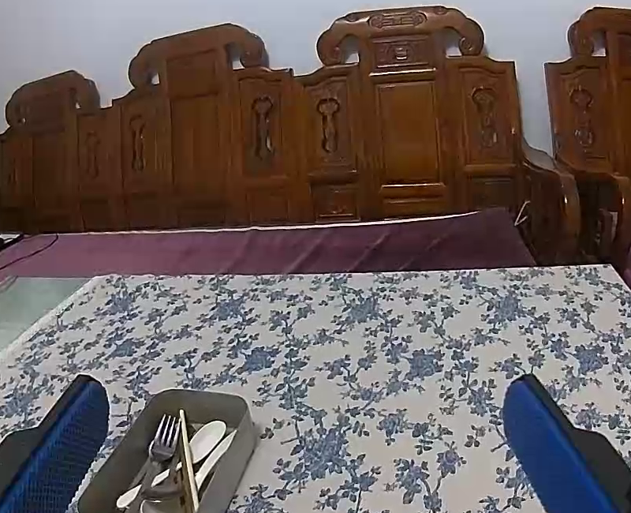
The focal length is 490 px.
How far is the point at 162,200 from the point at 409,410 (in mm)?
1348

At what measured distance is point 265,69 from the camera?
4.948ft

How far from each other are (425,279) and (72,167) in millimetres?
1514

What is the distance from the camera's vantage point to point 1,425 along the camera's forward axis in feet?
1.827

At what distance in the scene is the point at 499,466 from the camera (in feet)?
1.451

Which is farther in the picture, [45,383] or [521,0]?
[521,0]

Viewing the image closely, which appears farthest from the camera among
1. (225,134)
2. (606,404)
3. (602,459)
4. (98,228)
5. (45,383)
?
(98,228)

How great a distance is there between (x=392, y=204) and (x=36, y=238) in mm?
1393

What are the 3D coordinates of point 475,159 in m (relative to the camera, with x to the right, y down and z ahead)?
(0.488, -0.293, 1.408)

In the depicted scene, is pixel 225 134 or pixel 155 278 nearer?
pixel 155 278

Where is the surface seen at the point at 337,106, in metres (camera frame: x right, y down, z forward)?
(0.069, -0.472, 1.479)

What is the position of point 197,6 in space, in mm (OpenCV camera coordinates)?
(-408, -868, 1499)

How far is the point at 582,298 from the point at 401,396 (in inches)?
14.64

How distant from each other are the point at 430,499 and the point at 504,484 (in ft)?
0.252

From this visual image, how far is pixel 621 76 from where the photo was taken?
1.238m

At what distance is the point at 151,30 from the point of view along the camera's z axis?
5.125 feet

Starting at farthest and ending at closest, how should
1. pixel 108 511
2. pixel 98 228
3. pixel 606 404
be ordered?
pixel 98 228
pixel 606 404
pixel 108 511

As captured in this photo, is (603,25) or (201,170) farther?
(201,170)

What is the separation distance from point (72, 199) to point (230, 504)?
5.434 ft

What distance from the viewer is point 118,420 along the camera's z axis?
570 millimetres

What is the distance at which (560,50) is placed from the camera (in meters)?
1.299

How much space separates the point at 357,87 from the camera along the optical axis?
1.455 meters

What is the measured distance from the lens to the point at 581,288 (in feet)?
2.423
